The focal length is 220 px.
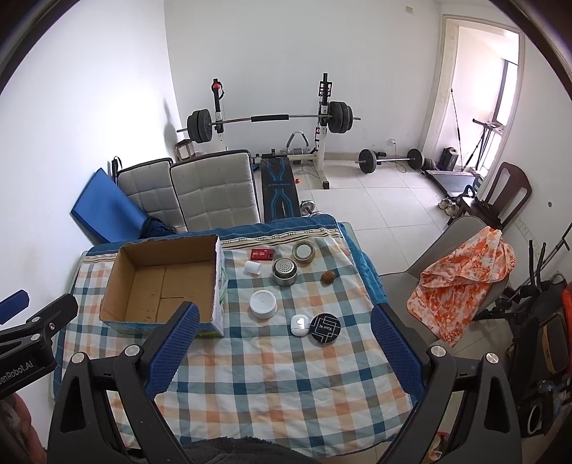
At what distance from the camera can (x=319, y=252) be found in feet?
2.148

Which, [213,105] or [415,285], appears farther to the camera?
[213,105]

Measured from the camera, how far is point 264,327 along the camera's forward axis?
20.28 inches

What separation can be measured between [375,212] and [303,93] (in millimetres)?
1398

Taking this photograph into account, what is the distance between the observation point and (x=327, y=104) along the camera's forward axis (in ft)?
5.642

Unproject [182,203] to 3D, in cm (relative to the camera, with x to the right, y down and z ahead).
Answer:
(-50.1, -19.6, 99.7)

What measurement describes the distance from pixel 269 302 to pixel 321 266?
0.191 metres

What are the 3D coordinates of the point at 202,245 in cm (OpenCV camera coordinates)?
(-23.2, 0.8, 59.9)

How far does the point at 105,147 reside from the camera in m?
0.832

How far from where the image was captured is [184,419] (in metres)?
0.342

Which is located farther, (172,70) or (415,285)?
(172,70)

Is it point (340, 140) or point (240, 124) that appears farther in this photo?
point (340, 140)

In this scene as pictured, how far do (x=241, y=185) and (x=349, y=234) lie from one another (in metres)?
0.570

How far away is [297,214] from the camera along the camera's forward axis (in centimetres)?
169.8

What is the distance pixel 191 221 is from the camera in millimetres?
1081

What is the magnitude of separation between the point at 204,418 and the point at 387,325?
0.492 m

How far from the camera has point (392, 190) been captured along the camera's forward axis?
6.960 ft
